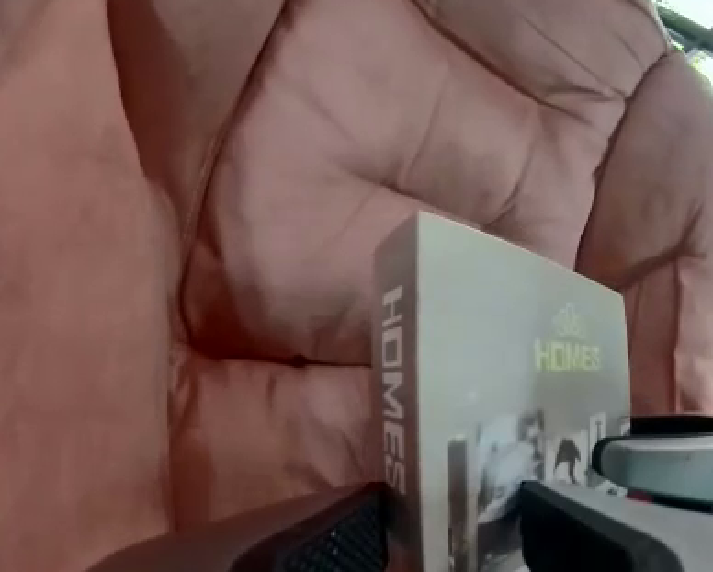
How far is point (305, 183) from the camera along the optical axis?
18.9 centimetres

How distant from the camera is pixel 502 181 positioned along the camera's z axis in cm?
23.2

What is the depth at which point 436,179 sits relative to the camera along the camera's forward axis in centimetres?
22.6

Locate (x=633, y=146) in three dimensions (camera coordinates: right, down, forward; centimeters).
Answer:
(29.8, -19.1, 21.3)

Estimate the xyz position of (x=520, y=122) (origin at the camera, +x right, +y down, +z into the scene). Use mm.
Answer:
(141, -166, 223)

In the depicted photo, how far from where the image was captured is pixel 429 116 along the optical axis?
20.4 centimetres

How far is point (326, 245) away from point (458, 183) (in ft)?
0.414

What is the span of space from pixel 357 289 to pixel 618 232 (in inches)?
11.54

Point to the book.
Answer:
(506,407)

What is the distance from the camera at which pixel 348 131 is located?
0.190 metres

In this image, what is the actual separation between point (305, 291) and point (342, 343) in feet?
0.161

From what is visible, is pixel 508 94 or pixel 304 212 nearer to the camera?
pixel 304 212

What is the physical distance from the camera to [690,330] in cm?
14.9

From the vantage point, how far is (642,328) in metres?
0.189

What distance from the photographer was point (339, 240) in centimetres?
20.3

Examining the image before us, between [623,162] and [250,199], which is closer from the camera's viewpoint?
[250,199]

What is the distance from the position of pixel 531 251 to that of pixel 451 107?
158 mm
